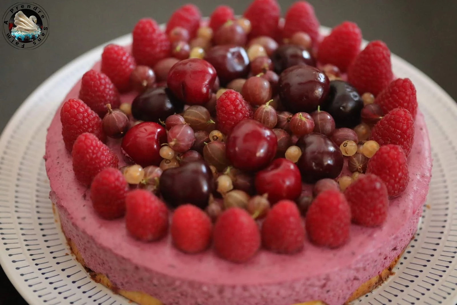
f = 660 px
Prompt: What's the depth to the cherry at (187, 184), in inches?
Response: ~11.6 inches

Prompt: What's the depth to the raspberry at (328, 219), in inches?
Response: ~11.1 inches

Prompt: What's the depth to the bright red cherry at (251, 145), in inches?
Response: ~11.7 inches

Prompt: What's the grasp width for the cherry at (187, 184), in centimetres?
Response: ~2.4 centimetres

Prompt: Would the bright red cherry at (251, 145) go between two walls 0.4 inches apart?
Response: No

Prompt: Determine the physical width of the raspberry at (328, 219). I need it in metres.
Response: ~0.019 metres

